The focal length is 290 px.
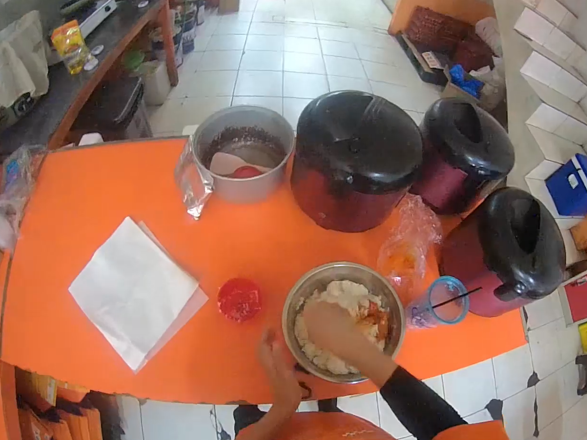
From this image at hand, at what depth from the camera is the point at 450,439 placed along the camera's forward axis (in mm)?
244

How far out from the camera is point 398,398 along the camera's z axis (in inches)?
13.28

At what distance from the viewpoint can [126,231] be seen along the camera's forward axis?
61.5cm

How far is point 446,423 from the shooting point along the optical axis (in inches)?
12.07

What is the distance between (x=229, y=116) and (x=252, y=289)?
432 mm

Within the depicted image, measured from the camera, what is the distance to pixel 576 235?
1526 mm

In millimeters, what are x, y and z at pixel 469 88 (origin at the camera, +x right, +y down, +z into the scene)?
(1819, -1413, 2449)

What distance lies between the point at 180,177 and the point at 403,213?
55.5 centimetres

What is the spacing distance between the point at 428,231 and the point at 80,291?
0.857 m

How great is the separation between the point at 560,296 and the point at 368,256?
84.13 inches

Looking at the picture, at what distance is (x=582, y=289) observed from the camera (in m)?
1.441

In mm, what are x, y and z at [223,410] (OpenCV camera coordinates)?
(-346, 876, 1116)

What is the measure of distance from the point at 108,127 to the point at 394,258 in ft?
5.194

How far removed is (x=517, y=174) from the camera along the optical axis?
5.419ft

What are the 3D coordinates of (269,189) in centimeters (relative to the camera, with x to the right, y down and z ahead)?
(-6.0, -7.4, 71.7)

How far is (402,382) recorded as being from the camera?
34.2 cm

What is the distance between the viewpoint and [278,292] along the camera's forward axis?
29.07 inches

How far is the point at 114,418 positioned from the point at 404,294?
4.366ft
